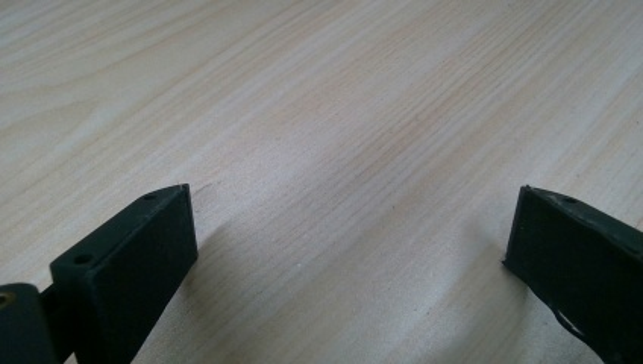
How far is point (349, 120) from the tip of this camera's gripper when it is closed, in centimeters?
3.1

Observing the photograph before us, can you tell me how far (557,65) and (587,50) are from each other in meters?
0.017

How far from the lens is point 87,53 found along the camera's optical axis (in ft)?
0.449

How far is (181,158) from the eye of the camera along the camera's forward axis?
0.115 metres

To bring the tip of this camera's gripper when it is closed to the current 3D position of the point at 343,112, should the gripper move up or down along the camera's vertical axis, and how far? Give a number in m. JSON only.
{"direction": "up", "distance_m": 0.033}

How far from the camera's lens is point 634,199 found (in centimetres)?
10.7

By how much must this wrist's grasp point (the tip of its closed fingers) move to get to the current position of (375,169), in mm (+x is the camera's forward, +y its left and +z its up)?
(-1, -9, 12)

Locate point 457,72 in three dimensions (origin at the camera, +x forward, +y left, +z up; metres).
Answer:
(0.132, -0.054, 0.044)

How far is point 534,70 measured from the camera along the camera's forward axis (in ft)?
0.433

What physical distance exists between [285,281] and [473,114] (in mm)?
90

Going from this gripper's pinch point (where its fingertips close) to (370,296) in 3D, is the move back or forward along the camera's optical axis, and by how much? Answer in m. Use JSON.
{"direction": "back", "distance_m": 0.019}

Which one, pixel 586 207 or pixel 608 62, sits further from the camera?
pixel 608 62

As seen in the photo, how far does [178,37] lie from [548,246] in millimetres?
153

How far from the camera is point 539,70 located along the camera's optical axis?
132mm

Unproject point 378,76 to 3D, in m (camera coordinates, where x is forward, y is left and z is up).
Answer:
(0.131, -0.023, 0.042)

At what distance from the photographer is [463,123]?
0.396 ft

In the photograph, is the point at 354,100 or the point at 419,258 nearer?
the point at 419,258

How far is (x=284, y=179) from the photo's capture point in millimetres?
111

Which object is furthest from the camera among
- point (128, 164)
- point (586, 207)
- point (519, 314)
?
point (128, 164)

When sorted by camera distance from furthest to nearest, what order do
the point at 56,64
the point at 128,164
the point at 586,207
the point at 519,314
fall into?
1. the point at 56,64
2. the point at 128,164
3. the point at 519,314
4. the point at 586,207

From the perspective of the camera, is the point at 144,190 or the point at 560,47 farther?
the point at 560,47

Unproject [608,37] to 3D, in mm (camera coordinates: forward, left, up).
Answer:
(140, -123, 62)

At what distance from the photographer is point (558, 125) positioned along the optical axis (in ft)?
0.394

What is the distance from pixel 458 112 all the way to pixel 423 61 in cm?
2.8

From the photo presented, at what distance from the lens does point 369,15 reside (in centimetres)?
14.6

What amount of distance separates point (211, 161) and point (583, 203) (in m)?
0.106
